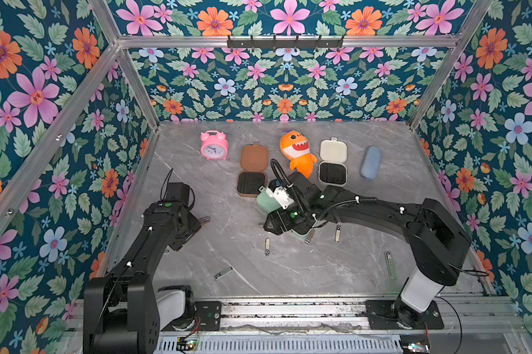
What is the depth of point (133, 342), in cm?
41.0
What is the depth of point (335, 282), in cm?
81.3
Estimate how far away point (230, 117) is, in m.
1.241
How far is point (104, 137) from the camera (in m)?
0.925
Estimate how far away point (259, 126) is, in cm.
122.0
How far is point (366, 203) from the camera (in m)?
0.571
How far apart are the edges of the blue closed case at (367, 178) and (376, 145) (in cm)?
16.8
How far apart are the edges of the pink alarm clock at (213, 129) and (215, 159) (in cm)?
12.8
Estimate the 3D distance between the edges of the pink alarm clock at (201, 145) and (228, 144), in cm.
10.3
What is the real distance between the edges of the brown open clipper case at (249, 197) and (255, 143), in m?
0.224
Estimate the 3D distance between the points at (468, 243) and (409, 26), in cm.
73.8
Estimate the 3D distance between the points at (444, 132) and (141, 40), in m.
1.185
